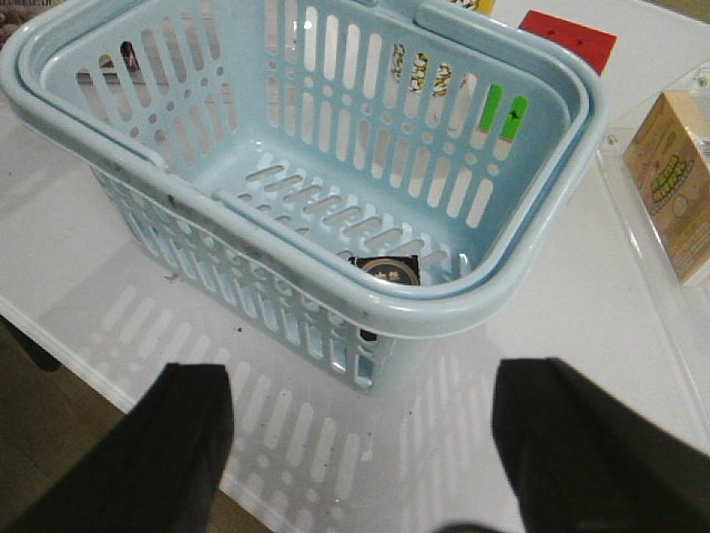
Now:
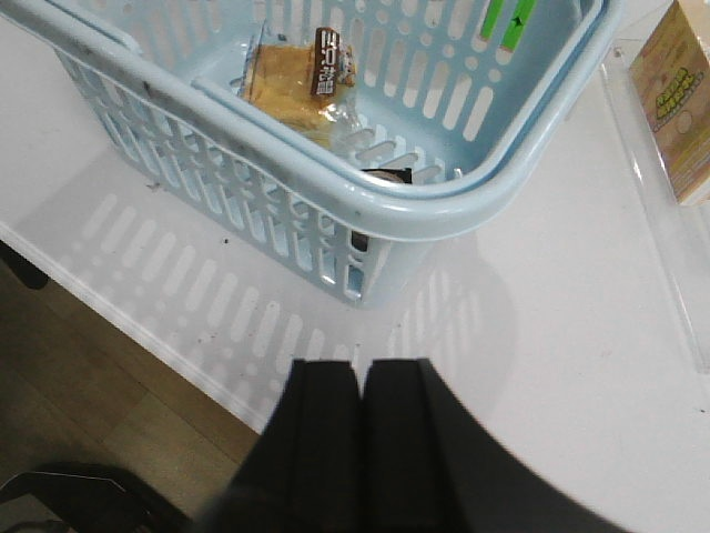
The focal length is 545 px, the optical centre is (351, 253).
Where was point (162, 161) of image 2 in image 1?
[180, 254]
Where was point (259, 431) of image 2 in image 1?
[271, 528]
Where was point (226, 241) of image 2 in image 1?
[240, 329]
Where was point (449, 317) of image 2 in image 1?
[461, 402]
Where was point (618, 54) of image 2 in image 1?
[612, 142]
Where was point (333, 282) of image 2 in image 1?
[343, 369]
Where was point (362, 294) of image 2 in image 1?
[372, 382]
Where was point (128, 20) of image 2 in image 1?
[152, 127]
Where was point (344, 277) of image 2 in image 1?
[354, 366]
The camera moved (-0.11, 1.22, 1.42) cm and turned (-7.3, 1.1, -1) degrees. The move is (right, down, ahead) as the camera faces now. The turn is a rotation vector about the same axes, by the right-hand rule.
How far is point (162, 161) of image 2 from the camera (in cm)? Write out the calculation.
Match in image 1: (180, 254)
Lens distortion: small
With the camera's turn undone = (180, 254) rotated by (7.3, -1.1, 1) degrees = (168, 181)
Parallax in y = 181 - 161 = 20 px
Pixels from centre = 181 - 253 = -72 px
Depth = (focal length * move down - pixels from centre * move ahead) / parallax = (545 * 1.22 - (-72) * 1.42) / 20 = (664.9 - (-102.24)) / 20 = 767.14 / 20 = 38.4 cm
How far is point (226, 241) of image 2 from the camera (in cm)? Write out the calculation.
Match in image 1: (240, 329)
Lens distortion: small
With the camera's turn undone = (240, 329) rotated by (7.3, -1.1, 1) degrees = (229, 257)
Parallax in y = 257 - 241 = 16 px
Pixels from centre = 257 - 253 = 4 px
Depth = (focal length * move down - pixels from centre * move ahead) / parallax = (545 * 1.22 - 4 * 1.42) / 16 = (664.9 - 5.68) / 16 = 659.22 / 16 = 41.2 cm
